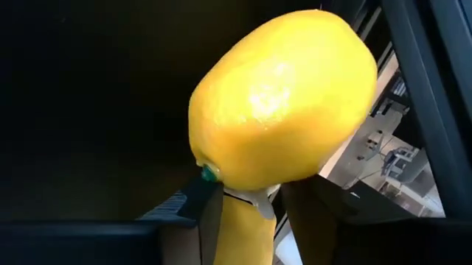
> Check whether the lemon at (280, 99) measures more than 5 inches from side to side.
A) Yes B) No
B
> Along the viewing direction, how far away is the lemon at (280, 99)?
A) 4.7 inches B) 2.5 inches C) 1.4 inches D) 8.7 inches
B
